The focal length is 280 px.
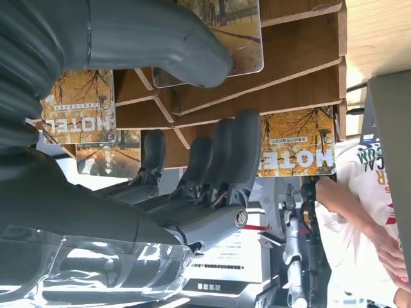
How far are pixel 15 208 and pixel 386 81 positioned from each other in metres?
0.37

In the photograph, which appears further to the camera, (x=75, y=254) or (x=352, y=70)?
(x=352, y=70)

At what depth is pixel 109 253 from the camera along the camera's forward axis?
8.1 cm

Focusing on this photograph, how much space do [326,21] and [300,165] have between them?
0.08 meters

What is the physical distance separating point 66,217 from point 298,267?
1.98 m

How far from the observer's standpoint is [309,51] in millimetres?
134

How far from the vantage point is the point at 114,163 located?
0.681 ft

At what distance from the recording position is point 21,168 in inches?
2.84

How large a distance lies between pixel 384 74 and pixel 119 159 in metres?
0.32

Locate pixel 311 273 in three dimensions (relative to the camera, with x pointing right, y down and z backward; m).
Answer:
(0.724, 0.814, -1.811)

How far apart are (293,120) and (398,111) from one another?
19.8 cm

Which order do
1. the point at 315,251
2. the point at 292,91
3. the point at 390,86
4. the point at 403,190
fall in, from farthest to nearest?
the point at 315,251
the point at 390,86
the point at 403,190
the point at 292,91

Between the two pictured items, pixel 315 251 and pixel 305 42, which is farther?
pixel 315 251

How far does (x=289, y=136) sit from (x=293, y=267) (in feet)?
6.23

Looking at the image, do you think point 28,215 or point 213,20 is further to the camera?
point 213,20

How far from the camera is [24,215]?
6.8 centimetres

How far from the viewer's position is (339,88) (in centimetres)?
14.2

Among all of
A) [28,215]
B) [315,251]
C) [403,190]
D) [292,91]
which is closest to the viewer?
[28,215]

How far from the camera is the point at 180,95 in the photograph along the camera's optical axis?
171mm

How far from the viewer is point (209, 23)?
0.12 m

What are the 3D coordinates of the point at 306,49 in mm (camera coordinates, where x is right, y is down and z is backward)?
(51, -52, -135)

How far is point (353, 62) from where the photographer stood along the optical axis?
301mm

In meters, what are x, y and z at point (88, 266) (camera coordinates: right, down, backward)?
(-0.032, 0.031, -0.078)
